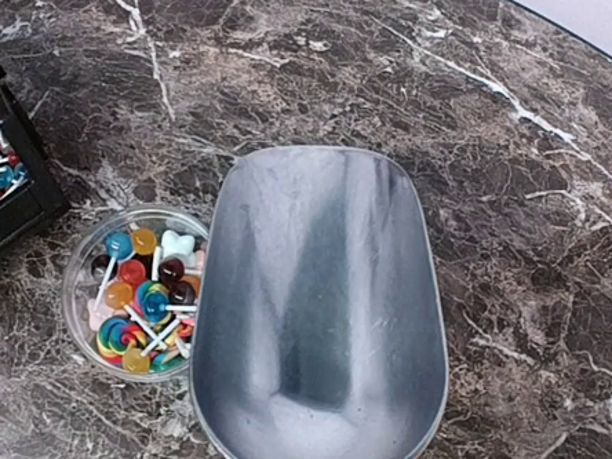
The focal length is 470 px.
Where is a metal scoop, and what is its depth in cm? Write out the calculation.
Pixel: (320, 359)
Edges: (192, 376), (447, 376)
Size in pixels = 447 − 192 = 255 px
Actual size ≈ 5.8 cm
Distance = focal length × actual size ÷ size in pixels = 470 × 5.8 ÷ 255 = 10.7 cm
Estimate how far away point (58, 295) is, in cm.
25.7
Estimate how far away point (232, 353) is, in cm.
11.5
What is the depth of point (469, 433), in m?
0.27
